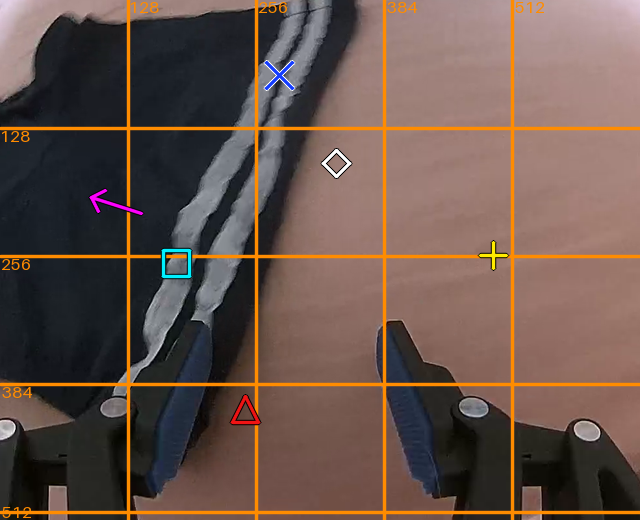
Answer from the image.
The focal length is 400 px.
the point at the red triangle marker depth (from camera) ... 14.5cm.
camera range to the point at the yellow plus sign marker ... 14.9cm.
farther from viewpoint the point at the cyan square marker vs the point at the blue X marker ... The point at the blue X marker.
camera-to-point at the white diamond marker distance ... 17.8cm.
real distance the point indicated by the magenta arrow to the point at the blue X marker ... 12.2cm.
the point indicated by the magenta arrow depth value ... 19.1cm.
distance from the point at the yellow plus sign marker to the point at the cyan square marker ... 13.2cm.
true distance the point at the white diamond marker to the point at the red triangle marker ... 11.2cm.
